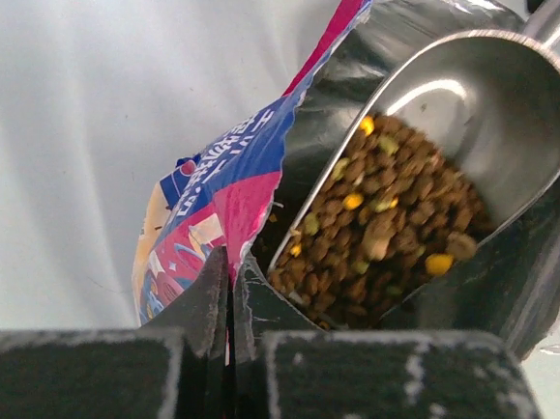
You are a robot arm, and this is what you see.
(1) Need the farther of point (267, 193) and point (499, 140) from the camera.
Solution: The more distant is point (499, 140).
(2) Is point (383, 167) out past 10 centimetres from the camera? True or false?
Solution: True
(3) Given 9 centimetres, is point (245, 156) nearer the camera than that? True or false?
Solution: False
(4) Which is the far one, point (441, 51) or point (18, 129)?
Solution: My answer is point (18, 129).
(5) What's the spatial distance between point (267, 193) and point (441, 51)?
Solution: It's about 10.7 centimetres.
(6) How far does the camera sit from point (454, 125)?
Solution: Around 19.5 centimetres.
